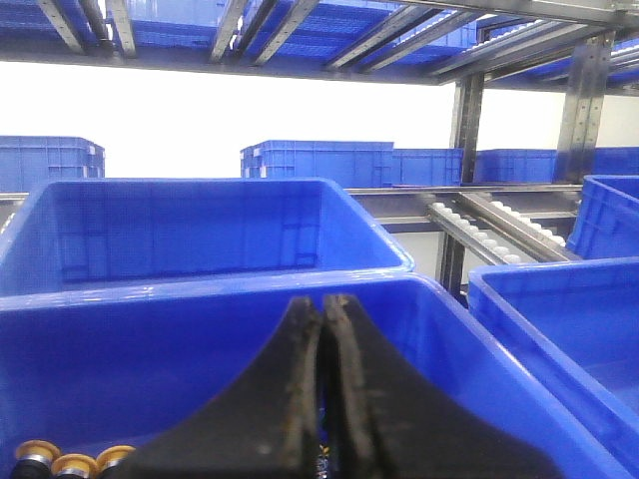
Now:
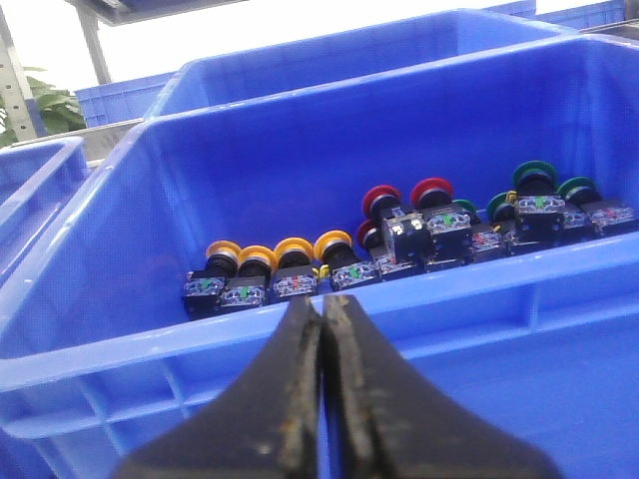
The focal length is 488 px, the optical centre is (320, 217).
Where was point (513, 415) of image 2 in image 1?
out of view
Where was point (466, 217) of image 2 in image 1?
hidden
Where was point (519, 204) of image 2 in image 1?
hidden
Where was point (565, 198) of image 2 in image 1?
hidden
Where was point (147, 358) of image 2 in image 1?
out of view
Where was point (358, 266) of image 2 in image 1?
out of view
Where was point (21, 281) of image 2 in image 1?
out of view
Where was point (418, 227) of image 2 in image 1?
hidden
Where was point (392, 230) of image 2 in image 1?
hidden
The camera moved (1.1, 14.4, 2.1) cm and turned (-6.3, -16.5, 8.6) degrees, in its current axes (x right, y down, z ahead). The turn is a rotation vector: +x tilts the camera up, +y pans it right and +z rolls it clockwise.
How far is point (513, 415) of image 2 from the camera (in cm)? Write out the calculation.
Same point in image 1: out of view, so can't triangulate
Estimated depth ≈ 20.9 cm
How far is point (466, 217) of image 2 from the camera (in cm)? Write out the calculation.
Same point in image 1: hidden, so can't triangulate
Estimated depth ≈ 40.6 cm
